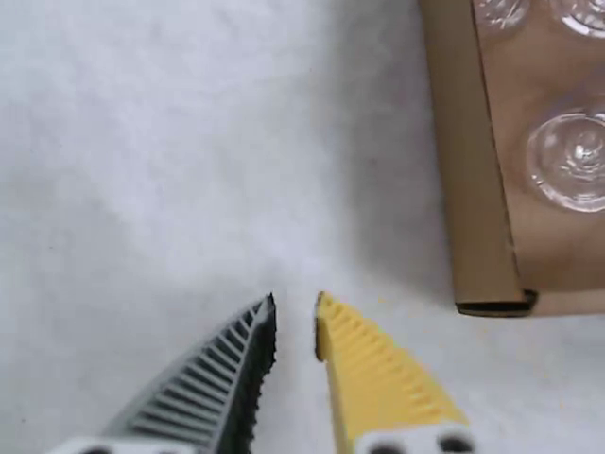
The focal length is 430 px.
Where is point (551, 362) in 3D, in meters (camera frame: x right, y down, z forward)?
(0.083, 0.045, 0.144)

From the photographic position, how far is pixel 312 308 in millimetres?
150

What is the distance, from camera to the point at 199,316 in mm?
151

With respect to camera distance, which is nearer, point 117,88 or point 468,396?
point 468,396

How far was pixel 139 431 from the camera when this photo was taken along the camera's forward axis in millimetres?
80

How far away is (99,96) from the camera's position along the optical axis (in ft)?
0.556

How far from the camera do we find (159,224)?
0.158 m

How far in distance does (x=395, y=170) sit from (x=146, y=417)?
0.379 ft

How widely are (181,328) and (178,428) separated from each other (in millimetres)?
72

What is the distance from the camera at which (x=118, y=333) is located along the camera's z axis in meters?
0.151

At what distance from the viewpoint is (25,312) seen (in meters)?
0.154

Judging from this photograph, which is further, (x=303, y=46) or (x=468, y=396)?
(x=303, y=46)

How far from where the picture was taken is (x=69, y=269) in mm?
156

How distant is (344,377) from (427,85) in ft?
0.388

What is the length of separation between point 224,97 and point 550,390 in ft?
0.514

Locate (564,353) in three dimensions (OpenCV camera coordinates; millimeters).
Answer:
(88, 42, 143)

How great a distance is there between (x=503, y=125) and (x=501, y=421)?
0.338ft

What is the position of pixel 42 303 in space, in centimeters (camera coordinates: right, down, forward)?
(-9.4, 2.7, 15.4)

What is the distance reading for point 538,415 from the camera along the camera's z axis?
0.141 m

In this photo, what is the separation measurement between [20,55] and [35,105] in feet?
0.081
